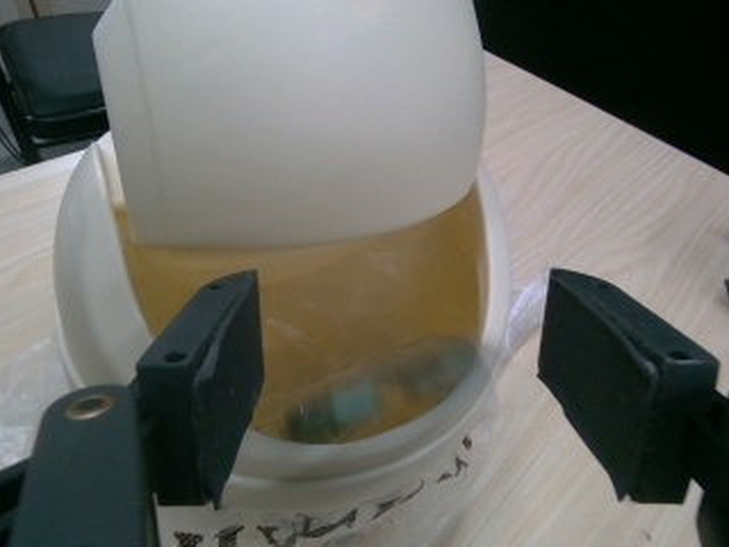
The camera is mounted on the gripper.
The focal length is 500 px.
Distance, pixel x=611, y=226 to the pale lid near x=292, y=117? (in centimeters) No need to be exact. That's roughly 39 cm.
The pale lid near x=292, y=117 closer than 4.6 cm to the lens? no
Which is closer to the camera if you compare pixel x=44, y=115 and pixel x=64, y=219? Pixel x=64, y=219, I think.
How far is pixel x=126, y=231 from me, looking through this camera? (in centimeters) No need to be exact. Around 11 cm.
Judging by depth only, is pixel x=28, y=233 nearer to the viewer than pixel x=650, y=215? yes
